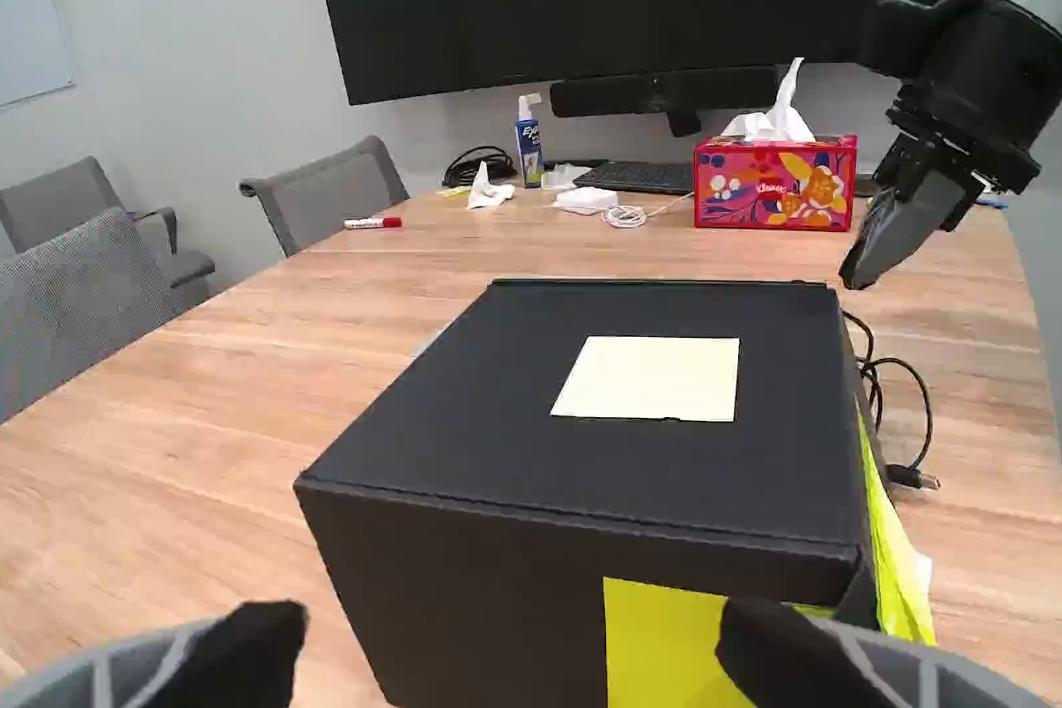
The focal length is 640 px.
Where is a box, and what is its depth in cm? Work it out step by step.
Pixel: (747, 186)
Edge pixels: (694, 183), (854, 183)
Size in pixels = 854 - 694 = 160 px
Actual size: about 22.3 cm
Depth = focal length * actual size / size in pixels = 640 * 22.3 / 160 = 89.2 cm
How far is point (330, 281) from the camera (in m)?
0.991
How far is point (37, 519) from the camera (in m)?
0.541
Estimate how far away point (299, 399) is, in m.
0.660
